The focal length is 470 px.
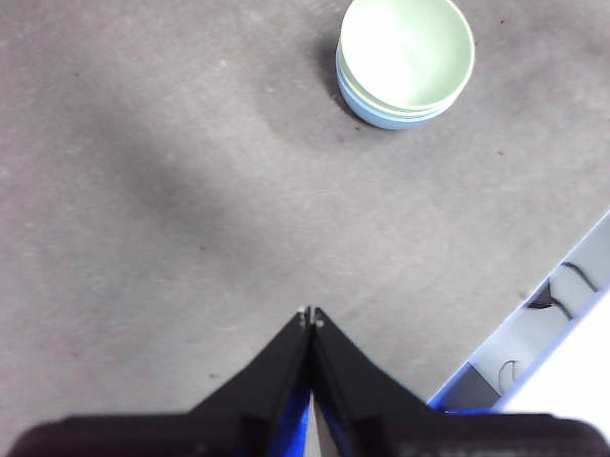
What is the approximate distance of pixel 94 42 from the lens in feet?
1.735

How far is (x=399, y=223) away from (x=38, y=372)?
37.2cm

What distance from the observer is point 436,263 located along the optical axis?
485 millimetres

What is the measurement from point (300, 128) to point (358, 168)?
0.260 feet

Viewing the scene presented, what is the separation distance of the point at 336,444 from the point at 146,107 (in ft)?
1.606

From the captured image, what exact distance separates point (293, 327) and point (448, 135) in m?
0.469

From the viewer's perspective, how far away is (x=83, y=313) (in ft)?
1.441

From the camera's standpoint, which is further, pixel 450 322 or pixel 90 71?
pixel 90 71

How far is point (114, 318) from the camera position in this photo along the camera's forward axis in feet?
1.442

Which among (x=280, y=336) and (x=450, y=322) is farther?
(x=450, y=322)

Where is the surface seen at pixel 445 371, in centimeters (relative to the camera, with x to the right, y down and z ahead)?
(13.6, 13.9, 45.1)

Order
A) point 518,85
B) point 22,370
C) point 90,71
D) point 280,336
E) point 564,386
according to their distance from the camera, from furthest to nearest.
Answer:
point 518,85 → point 90,71 → point 564,386 → point 22,370 → point 280,336

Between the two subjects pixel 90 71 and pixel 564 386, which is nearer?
pixel 564 386

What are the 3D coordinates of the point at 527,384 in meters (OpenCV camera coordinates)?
(0.217, 0.152, 0.454)

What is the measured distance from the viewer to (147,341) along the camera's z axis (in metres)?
0.436

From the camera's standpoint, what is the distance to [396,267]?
0.480m

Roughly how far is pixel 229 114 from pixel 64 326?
269mm

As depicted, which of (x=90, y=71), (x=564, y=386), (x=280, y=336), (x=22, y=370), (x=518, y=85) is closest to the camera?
(x=280, y=336)

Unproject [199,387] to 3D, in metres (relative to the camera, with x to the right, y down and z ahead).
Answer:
(-0.096, 0.145, 0.428)

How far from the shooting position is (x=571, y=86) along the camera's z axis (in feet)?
1.870

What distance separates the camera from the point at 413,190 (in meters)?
0.508

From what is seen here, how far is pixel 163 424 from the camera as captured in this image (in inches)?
2.21

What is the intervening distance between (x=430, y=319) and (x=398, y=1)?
34.3 centimetres
